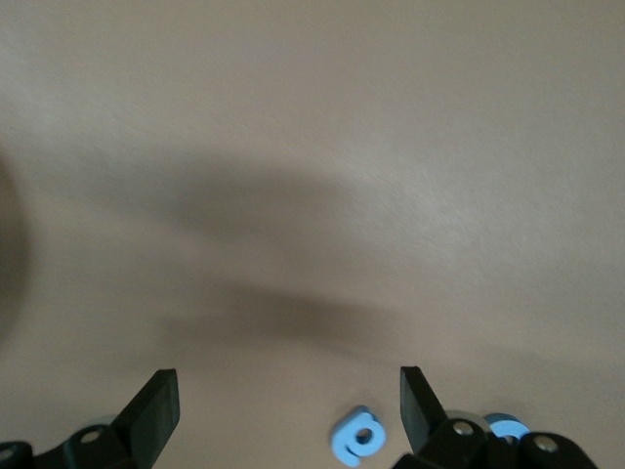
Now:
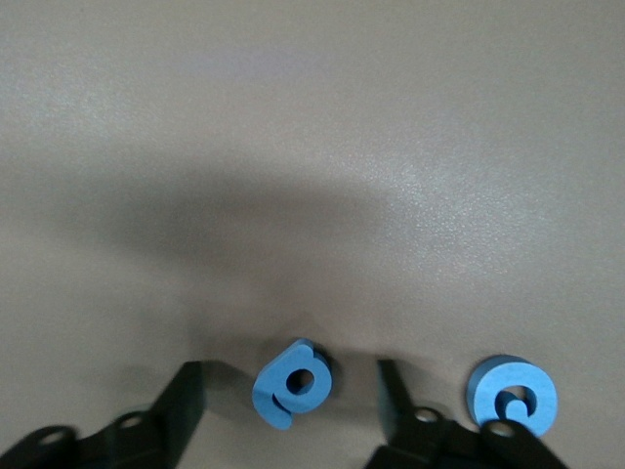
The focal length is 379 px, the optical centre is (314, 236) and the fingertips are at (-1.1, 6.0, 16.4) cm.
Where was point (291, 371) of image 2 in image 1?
[358, 430]
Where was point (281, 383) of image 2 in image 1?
[352, 437]
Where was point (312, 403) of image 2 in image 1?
[372, 449]
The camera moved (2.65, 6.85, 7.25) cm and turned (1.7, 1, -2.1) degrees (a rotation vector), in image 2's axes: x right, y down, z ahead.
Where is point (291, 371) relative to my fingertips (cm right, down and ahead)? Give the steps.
Match in image 1: (358, 430)
Lens distortion: small
With the camera's turn undone = (358, 430) rotated by (-1.7, -1, 2.1) degrees = (345, 445)
Disparity in y = 445 - 371 = 74 px
Pixels from centre = 445 - 236 = 209 px
Depth = (focal length * move down - pixels from centre * move ahead) / disparity = (379 * 6.85 - 209 * 7.25) / 74 = (2596.15 - 1515.25) / 74 = 1080.9 / 74 = 14.6 cm
Right of the camera = (x - centre x) * depth / focal length = (291 - 314) * 14.6 / 379 = -0.9 cm
Down from the camera = (y - centre y) * depth / focal length = (371 - 236) * 14.6 / 379 = 5.2 cm
Offset = (right, down, depth) - fingertips = (-0.9, 5.2, 14.6) - (-1.1, 6.0, 16.4) = (0.2, -0.8, -1.8) cm
If I closed now, would that point be between the fingertips? yes
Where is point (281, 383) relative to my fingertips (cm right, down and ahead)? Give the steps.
Match in image 1: (352, 437)
Lens distortion: small
With the camera's turn undone = (352, 437) rotated by (-1.7, -1, 2.1) degrees = (338, 453)
Disparity in y = 453 - 383 = 70 px
Pixels from centre = 453 - 236 = 217 px
Depth = (focal length * move down - pixels from centre * move ahead) / disparity = (379 * 6.85 - 217 * 7.25) / 70 = (2596.15 - 1573.25) / 70 = 1022.9 / 70 = 14.6 cm
Right of the camera = (x - centre x) * depth / focal length = (281 - 314) * 14.6 / 379 = -1.3 cm
Down from the camera = (y - centre y) * depth / focal length = (383 - 236) * 14.6 / 379 = 5.7 cm
Offset = (right, down, depth) - fingertips = (-1.3, 5.7, 14.6) - (-1.1, 6.0, 16.4) = (-0.2, -0.3, -1.8) cm
If I closed now, would that point be between the fingertips? yes
